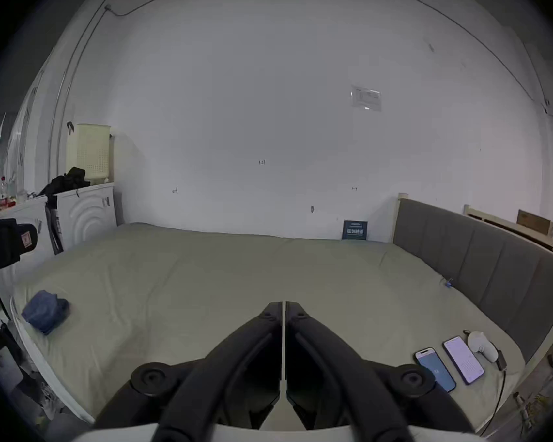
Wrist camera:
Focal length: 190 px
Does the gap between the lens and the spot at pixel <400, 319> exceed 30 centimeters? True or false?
True.
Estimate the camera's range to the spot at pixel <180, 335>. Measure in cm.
Somewhere near 36.1 centimeters.
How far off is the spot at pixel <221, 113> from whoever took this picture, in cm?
It's about 104.8 centimeters away.
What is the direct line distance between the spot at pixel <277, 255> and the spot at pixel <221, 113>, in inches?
Just about 37.4 inches.
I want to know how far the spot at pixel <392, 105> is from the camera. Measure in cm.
It's about 94.9 centimeters away.
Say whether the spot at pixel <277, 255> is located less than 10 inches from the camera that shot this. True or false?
False.
